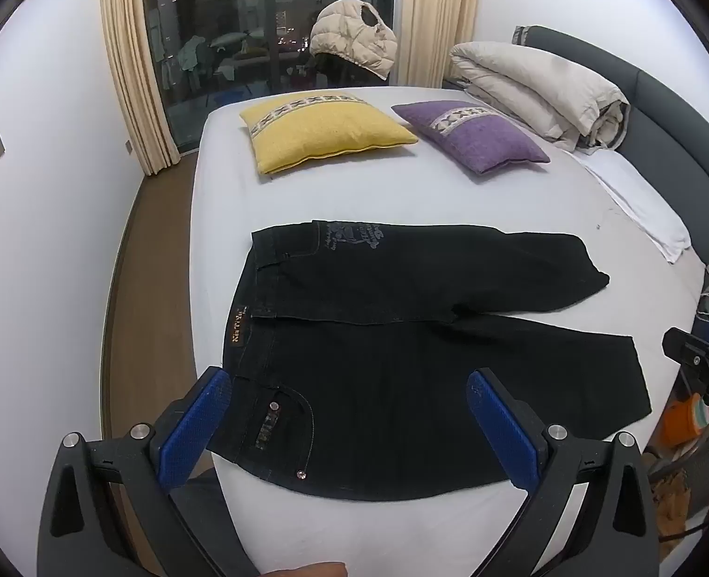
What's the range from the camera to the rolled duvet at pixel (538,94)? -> 0.937 m
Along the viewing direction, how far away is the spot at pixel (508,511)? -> 0.271 m
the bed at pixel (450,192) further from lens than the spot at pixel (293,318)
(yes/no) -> yes
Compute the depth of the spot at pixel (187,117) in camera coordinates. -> 2.115 m
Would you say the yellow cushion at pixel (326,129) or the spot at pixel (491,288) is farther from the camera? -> the yellow cushion at pixel (326,129)
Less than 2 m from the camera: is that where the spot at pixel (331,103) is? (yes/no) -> yes
